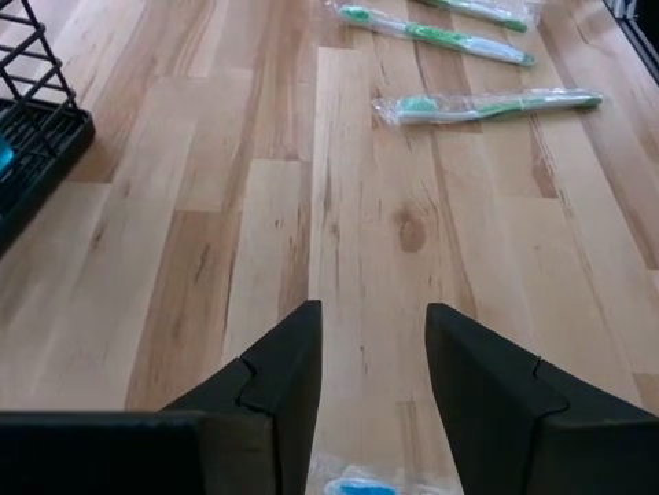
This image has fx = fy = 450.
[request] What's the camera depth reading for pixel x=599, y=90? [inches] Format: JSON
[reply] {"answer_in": 15.6}
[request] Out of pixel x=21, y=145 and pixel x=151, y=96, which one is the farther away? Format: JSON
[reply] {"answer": "pixel x=151, y=96"}
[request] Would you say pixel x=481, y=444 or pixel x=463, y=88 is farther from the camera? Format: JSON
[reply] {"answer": "pixel x=463, y=88"}
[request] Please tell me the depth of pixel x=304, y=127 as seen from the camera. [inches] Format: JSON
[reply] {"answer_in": 13.3}
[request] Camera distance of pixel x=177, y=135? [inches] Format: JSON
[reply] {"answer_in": 12.7}
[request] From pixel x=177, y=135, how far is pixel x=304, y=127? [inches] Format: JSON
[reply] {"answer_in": 3.6}
